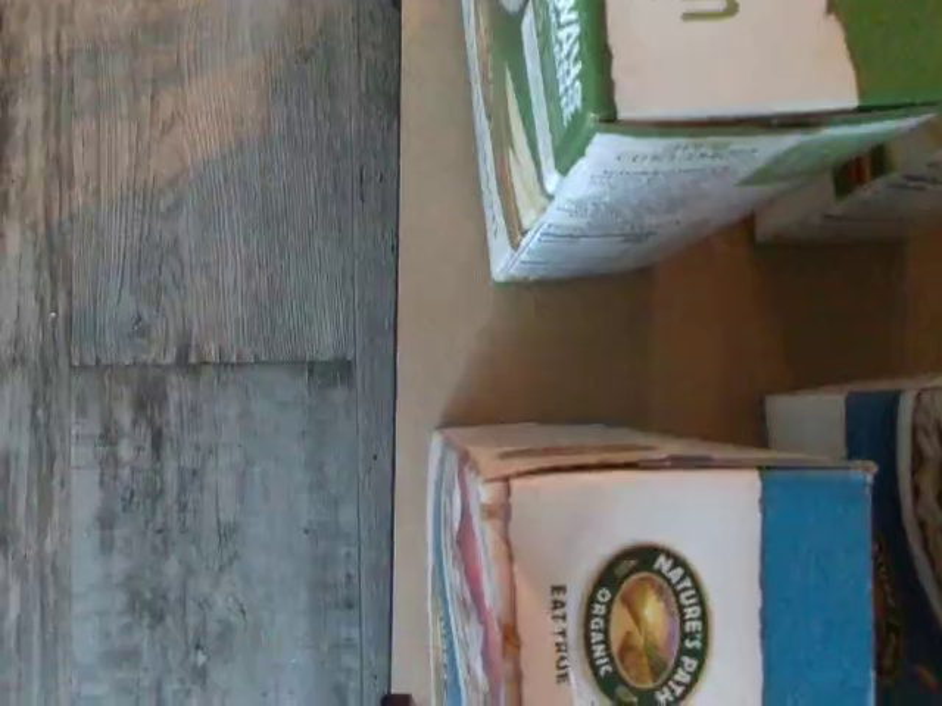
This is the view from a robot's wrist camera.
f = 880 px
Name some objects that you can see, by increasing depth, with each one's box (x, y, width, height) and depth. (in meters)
1. blue and white box: [428, 425, 446, 281]; 0.145 m
2. green and white box: [462, 0, 480, 281]; 0.150 m
3. blue and white box: [767, 377, 175, 329]; 0.243 m
4. green and white box: [755, 119, 187, 124]; 0.259 m

